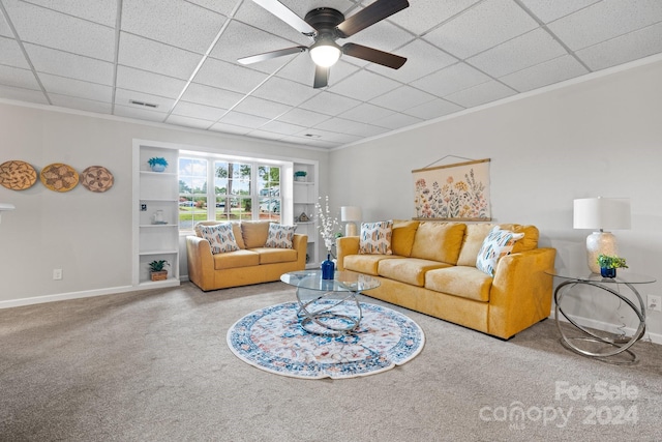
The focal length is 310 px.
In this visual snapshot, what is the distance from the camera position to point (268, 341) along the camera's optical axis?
2.67 metres

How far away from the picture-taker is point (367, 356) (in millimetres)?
2371

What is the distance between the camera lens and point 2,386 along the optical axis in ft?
6.51

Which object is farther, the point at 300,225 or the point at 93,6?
the point at 300,225

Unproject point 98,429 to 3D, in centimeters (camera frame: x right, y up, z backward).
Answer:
(-118, -106, -160)

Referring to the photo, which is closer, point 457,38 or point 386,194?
point 457,38

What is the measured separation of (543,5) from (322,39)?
1.45 meters

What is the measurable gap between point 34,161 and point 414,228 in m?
4.91

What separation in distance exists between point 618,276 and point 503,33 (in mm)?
2056

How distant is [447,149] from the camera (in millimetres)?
4312

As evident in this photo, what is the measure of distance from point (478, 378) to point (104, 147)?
507cm

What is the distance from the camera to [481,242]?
357cm

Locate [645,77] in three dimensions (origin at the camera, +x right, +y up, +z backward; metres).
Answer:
(2.73, 1.24, -2.73)

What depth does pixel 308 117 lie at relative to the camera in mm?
4367

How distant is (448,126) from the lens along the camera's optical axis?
428 centimetres

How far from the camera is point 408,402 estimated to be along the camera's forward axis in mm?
1829

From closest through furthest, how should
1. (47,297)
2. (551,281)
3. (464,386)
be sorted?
(464,386) < (551,281) < (47,297)

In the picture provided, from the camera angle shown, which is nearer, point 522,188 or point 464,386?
point 464,386

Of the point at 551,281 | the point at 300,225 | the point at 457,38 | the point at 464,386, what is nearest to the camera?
the point at 464,386

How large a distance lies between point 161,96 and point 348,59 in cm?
225

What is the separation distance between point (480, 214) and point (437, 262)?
83 cm

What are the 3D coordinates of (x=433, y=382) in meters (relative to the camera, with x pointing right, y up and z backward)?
(0.67, -1.04, -2.04)

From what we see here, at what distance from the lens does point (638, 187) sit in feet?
9.07
